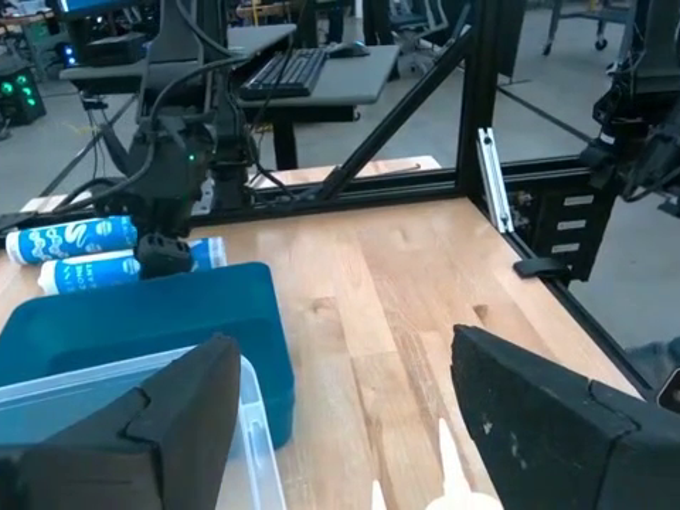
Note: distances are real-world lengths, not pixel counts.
Prompt: Please give distance of the point at 662,414 from the point at 13,197. Use a full sentence.
Response: The point at 662,414 and the point at 13,197 sit about 3459 millimeters from each other.

Prompt: Please give distance of the point at 652,391 from the point at 180,410. Use a full sentence.
Response: The point at 652,391 and the point at 180,410 sit about 449 millimeters from each other.

Prompt: Please give distance of the point at 344,74 from the point at 363,418. Use a full sentence.
Response: The point at 344,74 and the point at 363,418 sit about 958 millimeters from each other.

Prompt: In terms of depth, which comes first from the camera: the point at 437,459 or the point at 180,410? Use a full sentence.
Response: When the point at 437,459 and the point at 180,410 are compared by distance to the camera, the closer is the point at 180,410.

Prompt: Estimate the depth separation of the point at 344,74 relative to the point at 363,418. Use a full sentence.
Response: The depth gap between the point at 363,418 and the farther point at 344,74 is 759 millimeters.

Prompt: Which is the more faraway one, the point at 662,414 or the point at 13,197? Use a full sentence.
Response: Seen from the camera, of the point at 662,414 and the point at 13,197 the further one is the point at 13,197.

